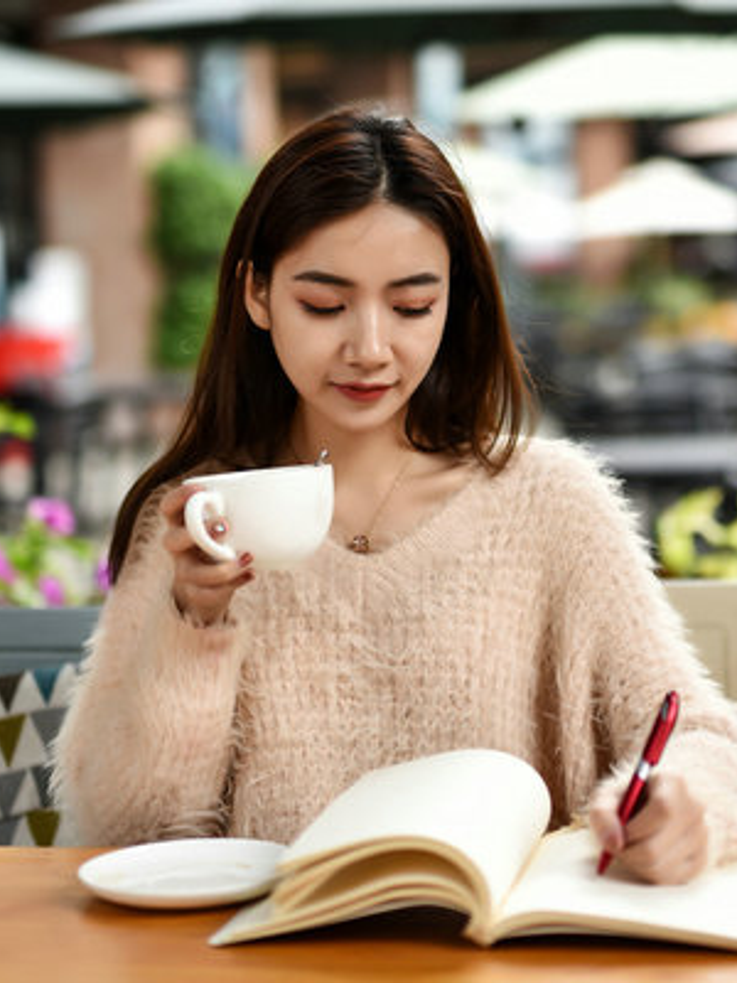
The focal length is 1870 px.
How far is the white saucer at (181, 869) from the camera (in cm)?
176.8
